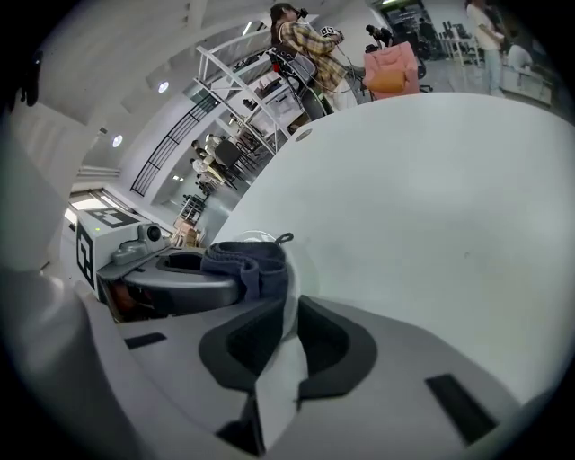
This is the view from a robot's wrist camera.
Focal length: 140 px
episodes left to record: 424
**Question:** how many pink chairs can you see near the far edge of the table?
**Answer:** just one

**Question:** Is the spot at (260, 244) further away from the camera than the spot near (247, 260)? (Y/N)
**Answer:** Y

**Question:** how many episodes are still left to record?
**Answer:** 424 episodes

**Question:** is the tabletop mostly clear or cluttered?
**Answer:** mostly clear

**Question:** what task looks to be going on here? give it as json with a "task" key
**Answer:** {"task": "handling a dark blue cloth at a white table with two grippers"}

